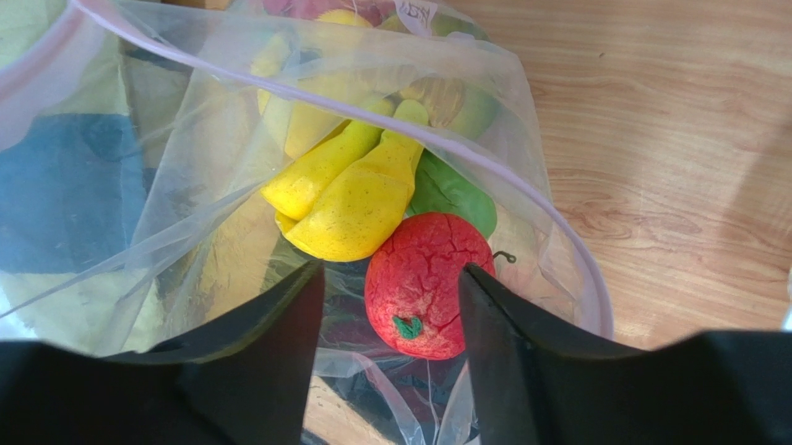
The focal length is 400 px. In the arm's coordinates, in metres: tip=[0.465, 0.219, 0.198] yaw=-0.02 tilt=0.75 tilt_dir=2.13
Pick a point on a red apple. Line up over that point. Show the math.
Red apple: at (422, 282)
Where the gripper would land: (445, 224)
Offset right in the picture ≈ -0.003 m
Offset up in the picture ≈ -0.024 m
Picture right, in the arm's axes = (cos(yaw), sin(yaw)) = (cos(-0.02), sin(-0.02)) = (1.000, -0.020)
Picture up, in the arm's axes = (-sin(yaw), cos(yaw)) = (0.020, 1.000)
Move = offset right × picture right + offset up × picture up = -0.003 × (1.000, -0.020) + (-0.024) × (0.020, 1.000) = (-0.003, -0.024) m
Goal = tip + move = (0.465, 0.219) + (-0.003, -0.024) = (0.462, 0.195) m
Distance to move = √((-0.003)² + (-0.024)²) = 0.024 m
Lined up before the move (within 0.02 m)? 0.024 ≥ 0.02, so no
